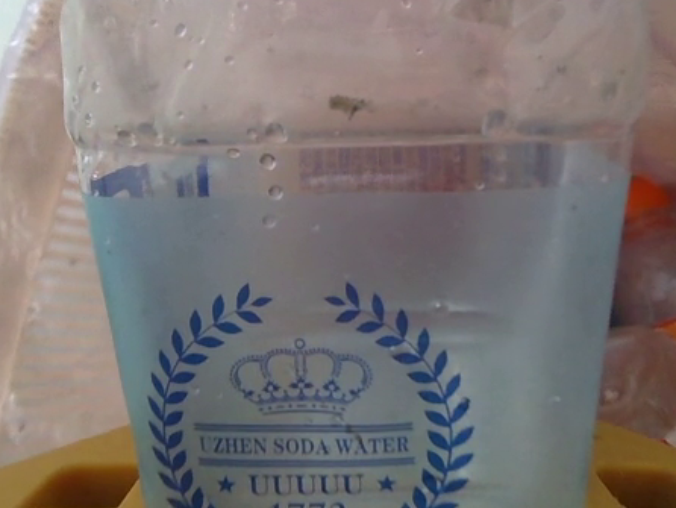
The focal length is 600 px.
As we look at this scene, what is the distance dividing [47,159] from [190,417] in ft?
0.475

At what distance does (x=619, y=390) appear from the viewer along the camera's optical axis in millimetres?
221

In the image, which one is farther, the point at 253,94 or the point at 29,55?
the point at 29,55

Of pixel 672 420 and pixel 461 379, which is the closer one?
pixel 461 379

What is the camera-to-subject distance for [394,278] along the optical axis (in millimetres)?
54

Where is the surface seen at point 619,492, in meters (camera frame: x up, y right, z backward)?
(-0.029, 0.034, -0.072)

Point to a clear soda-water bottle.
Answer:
(355,311)

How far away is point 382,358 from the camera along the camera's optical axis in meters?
0.055

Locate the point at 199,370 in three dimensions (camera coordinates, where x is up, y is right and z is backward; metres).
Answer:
(-0.011, -0.013, -0.056)

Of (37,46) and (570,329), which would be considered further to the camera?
(37,46)

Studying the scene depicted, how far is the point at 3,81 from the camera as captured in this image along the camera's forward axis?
16.5 cm

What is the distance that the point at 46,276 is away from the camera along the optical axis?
0.605 feet

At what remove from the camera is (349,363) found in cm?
5.5

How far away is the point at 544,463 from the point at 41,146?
6.48 inches

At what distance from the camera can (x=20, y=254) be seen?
17.8 cm

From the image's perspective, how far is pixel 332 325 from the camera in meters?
0.055

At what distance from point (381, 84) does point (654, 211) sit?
296mm

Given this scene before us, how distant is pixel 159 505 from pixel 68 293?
5.83 inches
